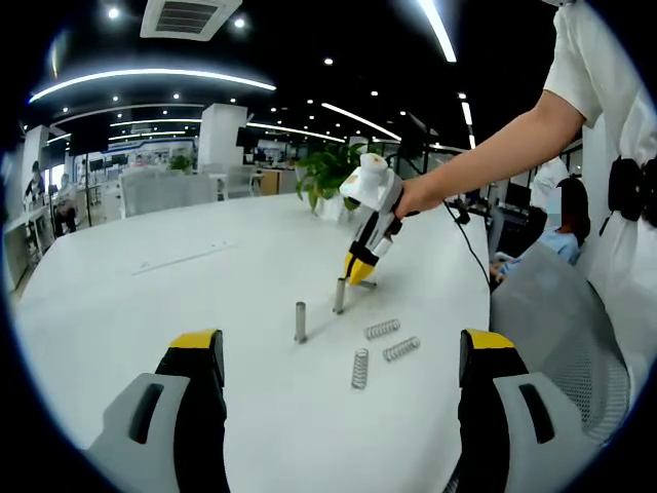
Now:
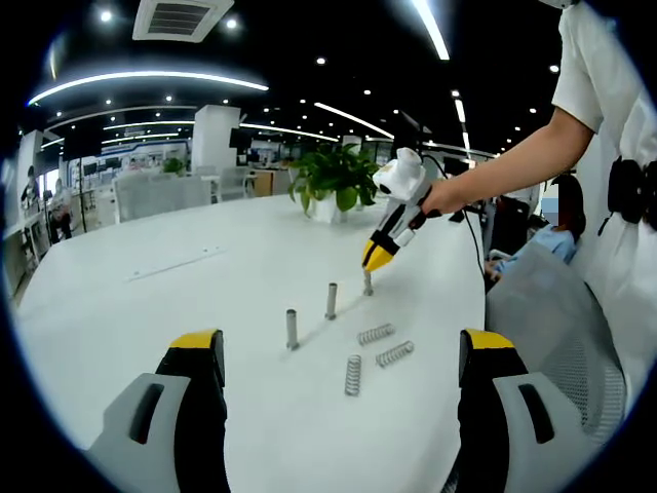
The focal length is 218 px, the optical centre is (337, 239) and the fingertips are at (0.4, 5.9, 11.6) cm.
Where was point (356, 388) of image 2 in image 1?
[363, 382]
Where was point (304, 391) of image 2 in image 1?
[311, 384]
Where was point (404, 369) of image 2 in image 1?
[410, 364]
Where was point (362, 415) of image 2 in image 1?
[367, 410]
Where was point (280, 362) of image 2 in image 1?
[288, 355]
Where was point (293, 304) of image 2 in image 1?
[302, 297]
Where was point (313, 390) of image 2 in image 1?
[320, 383]
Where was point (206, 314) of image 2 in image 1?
[211, 309]
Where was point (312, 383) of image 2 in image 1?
[319, 376]
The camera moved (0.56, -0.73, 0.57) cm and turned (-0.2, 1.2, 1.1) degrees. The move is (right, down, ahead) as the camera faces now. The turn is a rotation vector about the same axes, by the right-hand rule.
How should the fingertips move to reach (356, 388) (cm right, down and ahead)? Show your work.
In image 1: (363, 382)
Lens distortion: too large to triangulate
Depth by eye ≈ 19.7 cm
Right of the camera ≈ 2.1 cm
Down from the camera ≈ 16.3 cm
Offset = (right, down, depth) - fingertips = (2.1, 16.3, 19.7) - (0.4, 5.9, 11.6) = (1.7, 10.4, 8.1) cm
Would closing now pinch that exact spot? no
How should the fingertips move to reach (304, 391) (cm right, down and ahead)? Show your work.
In image 1: (311, 384)
Lens distortion: too large to triangulate
Depth by eye ≈ 18.9 cm
Right of the camera ≈ -3.5 cm
Down from the camera ≈ 16.2 cm
Offset = (right, down, depth) - fingertips = (-3.5, 16.2, 18.9) - (0.4, 5.9, 11.6) = (-3.9, 10.3, 7.3) cm
Would closing now pinch that exact spot? no
